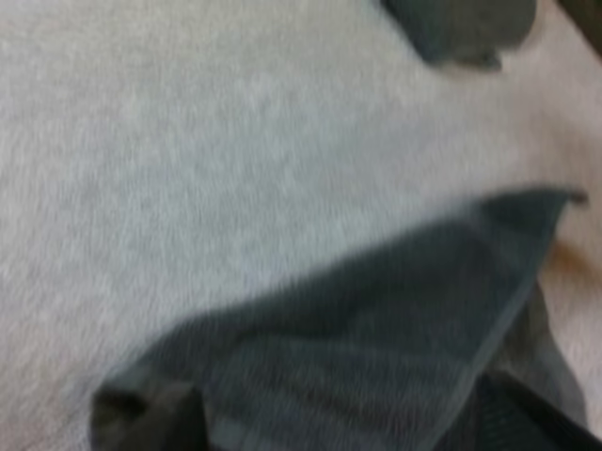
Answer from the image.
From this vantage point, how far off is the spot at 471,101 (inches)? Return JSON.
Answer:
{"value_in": 16.2}
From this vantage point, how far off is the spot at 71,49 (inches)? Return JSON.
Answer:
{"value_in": 11.2}
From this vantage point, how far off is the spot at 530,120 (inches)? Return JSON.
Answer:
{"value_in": 17.3}
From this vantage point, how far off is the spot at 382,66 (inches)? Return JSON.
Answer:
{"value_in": 15.1}
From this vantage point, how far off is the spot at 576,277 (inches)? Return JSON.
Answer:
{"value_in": 15.5}
